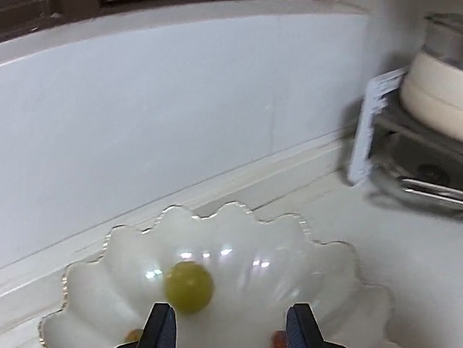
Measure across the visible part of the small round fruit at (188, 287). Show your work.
Real span: about 4.7 cm
Opposite edges: (170, 269), (206, 305)
Span in pixels = sqrt((206 - 170)^2 + (305 - 269)^2) = 51 px
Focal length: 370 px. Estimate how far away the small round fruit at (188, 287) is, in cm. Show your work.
Depth = focal length * real span / span in pixels = 370 * 4.7 / 51 = 34.1 cm
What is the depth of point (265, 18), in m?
0.35
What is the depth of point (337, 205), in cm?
49.5
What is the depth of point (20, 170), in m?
0.28
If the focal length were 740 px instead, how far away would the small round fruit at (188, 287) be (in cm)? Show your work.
Depth = focal length * real span / span in pixels = 740 * 4.7 / 51 = 68.2 cm
